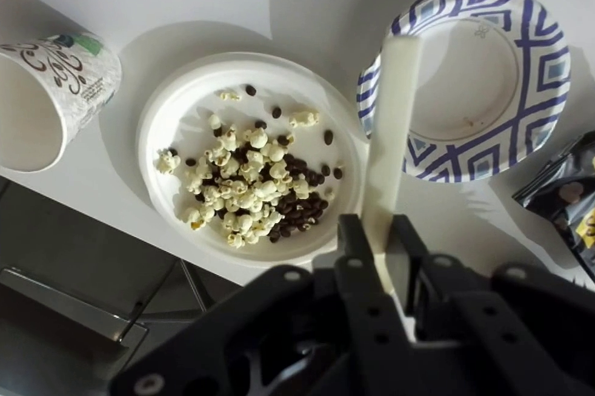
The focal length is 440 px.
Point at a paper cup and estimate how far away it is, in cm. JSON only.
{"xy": [26, 91], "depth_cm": 33.8}
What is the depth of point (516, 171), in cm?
39.4
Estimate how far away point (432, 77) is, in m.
0.358
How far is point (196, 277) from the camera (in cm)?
141.3
